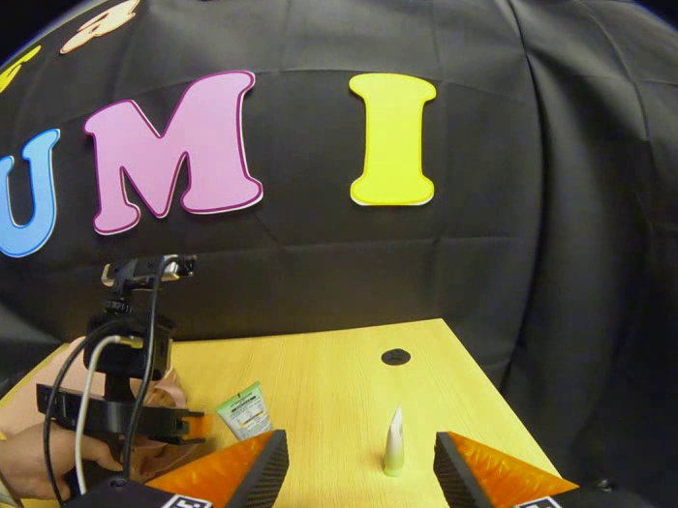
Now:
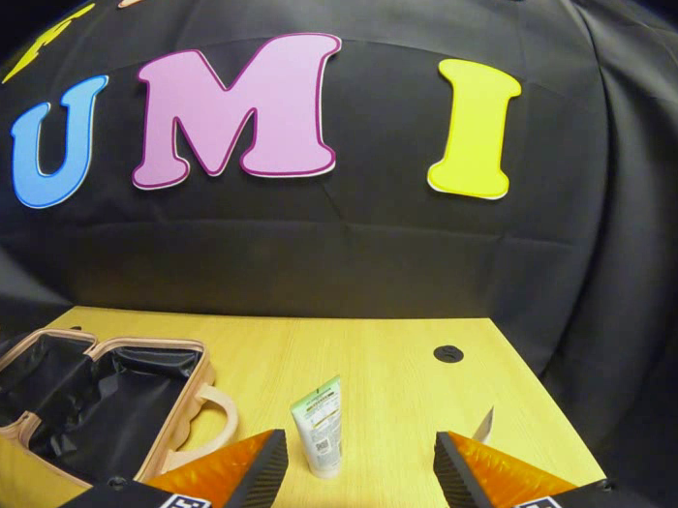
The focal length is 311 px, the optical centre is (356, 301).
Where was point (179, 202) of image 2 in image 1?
[136, 243]
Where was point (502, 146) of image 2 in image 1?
[421, 152]
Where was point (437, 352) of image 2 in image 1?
[385, 356]
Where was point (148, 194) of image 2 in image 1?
[109, 239]
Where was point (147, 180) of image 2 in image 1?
[106, 226]
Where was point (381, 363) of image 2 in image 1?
[331, 371]
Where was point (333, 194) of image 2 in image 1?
[267, 221]
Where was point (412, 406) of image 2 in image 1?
[361, 411]
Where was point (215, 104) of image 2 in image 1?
[152, 151]
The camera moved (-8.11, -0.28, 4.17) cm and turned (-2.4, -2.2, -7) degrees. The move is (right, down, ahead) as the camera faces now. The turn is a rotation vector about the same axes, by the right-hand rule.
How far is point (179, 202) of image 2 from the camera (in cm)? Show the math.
In image 1: (136, 243)
Lens distortion: too large to triangulate
Depth by eye ~ 45.8 cm
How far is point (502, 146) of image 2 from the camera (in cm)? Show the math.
In image 1: (421, 152)
Lens distortion: too large to triangulate
Depth by eye ~ 46.1 cm
